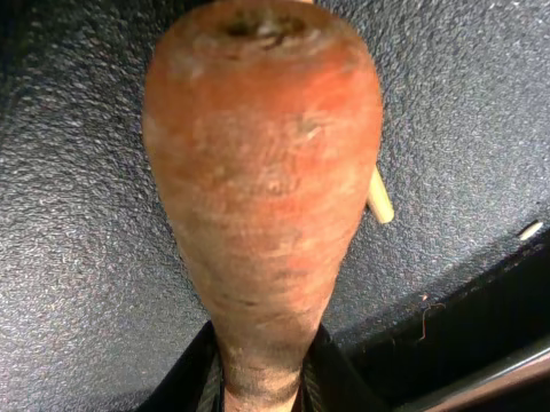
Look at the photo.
[request] What's the depth to the spot at (122, 252)? (Unit: m) Format: JSON
[reply] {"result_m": 0.080}
[request] Need depth of the spot at (423, 301) from the camera. (Unit: m) Format: JSON
[reply] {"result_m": 0.115}
[request] I'd like to know the distance between the spot at (122, 252) and the spot at (324, 354). (Unit: m) Format: JSON
[reply] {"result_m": 0.048}
[request] distance from camera to the spot at (387, 180)? (Unit: m) Format: JSON
[reply] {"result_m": 0.083}
[request] Which is farther away in this picture, the spot at (523, 37) or the spot at (75, 343)? Format: JSON
[reply] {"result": "spot at (75, 343)"}
[request] From the camera, how far is the spot at (324, 354)? (Unit: m) Format: JSON
[reply] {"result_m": 0.073}
